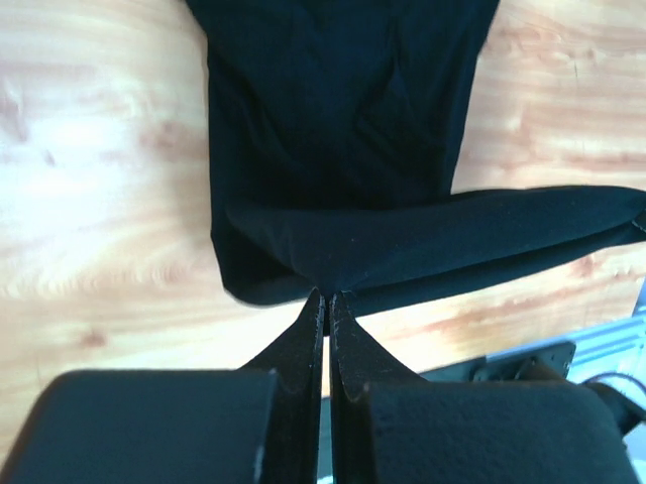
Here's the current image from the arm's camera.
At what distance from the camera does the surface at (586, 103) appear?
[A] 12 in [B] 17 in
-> B
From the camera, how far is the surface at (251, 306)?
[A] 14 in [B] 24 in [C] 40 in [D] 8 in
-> A
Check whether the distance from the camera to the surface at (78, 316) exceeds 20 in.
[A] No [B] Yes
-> A
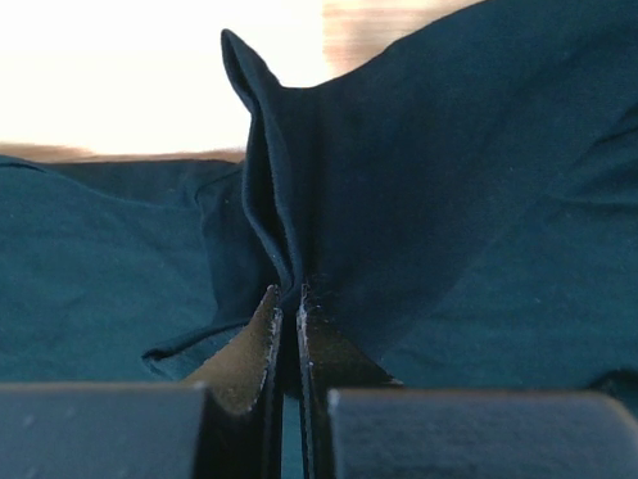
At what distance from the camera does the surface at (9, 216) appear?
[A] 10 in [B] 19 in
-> A
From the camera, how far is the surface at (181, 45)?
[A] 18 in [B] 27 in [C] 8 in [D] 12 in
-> C
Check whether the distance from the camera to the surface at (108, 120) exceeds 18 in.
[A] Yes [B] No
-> B
